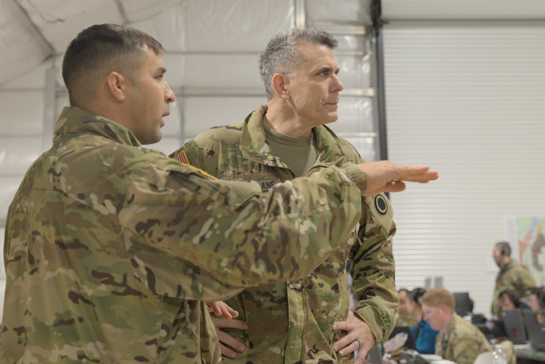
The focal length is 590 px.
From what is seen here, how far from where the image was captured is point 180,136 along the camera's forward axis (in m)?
8.60

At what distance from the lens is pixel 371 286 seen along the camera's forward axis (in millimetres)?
2258

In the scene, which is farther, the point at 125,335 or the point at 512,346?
the point at 512,346

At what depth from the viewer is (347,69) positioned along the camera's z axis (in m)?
9.09

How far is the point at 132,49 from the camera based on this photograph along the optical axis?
151 centimetres

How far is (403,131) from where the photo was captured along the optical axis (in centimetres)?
941

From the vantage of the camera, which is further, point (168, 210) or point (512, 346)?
point (512, 346)

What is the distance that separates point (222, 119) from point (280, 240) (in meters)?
7.56

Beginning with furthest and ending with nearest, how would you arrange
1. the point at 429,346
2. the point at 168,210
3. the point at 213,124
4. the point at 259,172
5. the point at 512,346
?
the point at 213,124
the point at 429,346
the point at 512,346
the point at 259,172
the point at 168,210

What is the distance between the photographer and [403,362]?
4754 millimetres

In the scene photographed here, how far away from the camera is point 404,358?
482cm

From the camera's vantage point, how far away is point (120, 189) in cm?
123

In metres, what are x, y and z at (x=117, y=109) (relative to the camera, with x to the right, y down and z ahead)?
(-0.39, -0.18, 1.47)

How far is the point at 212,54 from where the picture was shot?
889cm

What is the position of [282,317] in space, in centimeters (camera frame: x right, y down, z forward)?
(3, 46, 197)

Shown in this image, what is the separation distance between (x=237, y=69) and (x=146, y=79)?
296 inches

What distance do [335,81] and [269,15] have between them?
708 cm

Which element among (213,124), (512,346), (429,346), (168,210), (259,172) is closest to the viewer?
(168,210)

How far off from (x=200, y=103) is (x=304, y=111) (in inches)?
262

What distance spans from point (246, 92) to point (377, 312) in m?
6.94

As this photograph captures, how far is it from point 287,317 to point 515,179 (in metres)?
8.63

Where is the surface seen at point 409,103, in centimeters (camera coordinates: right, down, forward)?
(223, -128, 952)

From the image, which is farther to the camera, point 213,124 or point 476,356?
point 213,124
